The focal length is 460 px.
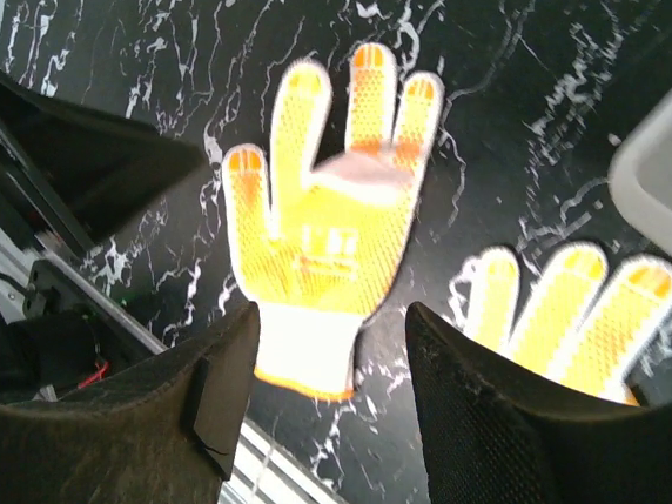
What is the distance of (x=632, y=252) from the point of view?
9.13 inches

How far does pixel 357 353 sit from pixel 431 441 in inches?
8.08

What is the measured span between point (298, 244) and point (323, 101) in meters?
0.10

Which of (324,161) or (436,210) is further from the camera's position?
(324,161)

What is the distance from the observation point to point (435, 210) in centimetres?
27.8

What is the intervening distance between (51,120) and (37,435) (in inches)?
7.77

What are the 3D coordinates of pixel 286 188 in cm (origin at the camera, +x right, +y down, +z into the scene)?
(-3.3, -4.3, 31.0)

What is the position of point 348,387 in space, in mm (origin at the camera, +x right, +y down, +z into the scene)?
(8, 90, 306)

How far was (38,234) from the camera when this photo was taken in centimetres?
21.4

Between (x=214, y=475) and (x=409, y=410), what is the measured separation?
0.734ft

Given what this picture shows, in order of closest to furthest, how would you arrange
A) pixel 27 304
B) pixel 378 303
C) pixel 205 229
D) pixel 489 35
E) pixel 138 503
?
pixel 138 503 → pixel 489 35 → pixel 378 303 → pixel 205 229 → pixel 27 304

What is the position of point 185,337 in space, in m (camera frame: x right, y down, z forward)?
(-0.128, 0.072, 0.390)

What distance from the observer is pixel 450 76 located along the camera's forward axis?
26.6 cm

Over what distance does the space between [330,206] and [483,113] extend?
0.11 m

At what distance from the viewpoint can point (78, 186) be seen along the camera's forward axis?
0.699 feet

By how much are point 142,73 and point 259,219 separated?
0.577 feet

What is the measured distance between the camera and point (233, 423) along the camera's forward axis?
11.1 cm

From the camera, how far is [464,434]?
0.08 metres

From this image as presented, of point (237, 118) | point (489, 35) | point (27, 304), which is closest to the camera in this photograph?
point (489, 35)

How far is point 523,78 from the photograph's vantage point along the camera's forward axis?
0.815 ft

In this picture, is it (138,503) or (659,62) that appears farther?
(659,62)

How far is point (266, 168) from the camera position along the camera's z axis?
32.9 centimetres

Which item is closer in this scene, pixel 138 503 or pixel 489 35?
pixel 138 503
